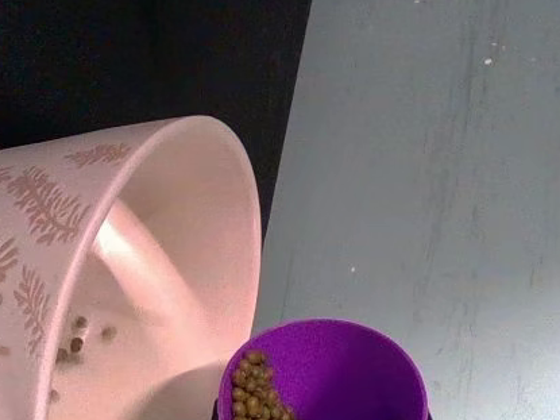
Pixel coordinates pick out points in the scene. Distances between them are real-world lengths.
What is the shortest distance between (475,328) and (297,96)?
1.370ft

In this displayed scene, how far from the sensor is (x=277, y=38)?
1.399ft

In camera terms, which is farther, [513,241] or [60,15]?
[513,241]

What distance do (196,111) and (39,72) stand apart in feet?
0.416

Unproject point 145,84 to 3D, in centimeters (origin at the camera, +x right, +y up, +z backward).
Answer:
(-6.8, 6.4, -27.1)

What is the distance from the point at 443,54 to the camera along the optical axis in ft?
2.508

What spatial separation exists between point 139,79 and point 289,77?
227 mm

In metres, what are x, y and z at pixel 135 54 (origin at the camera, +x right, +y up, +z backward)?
(-0.070, 0.075, -0.258)

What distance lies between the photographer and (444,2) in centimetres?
77.7

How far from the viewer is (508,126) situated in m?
0.726

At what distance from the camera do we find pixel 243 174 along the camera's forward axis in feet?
0.685

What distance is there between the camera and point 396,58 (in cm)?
78.1

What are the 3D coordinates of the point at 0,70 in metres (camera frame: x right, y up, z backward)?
(-0.099, 0.049, -0.188)

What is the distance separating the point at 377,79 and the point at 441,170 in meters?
0.167

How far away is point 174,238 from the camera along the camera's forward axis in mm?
230

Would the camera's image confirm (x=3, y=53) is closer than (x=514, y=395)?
Yes

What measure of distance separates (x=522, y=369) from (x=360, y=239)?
0.267 metres

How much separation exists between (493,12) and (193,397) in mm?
732

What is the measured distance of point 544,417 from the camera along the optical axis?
2.153 feet

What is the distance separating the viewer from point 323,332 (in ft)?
0.528

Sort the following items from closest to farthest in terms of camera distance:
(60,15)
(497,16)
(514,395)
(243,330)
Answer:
1. (60,15)
2. (243,330)
3. (514,395)
4. (497,16)

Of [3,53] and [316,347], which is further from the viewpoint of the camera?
[3,53]

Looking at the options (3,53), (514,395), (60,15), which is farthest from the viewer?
(514,395)
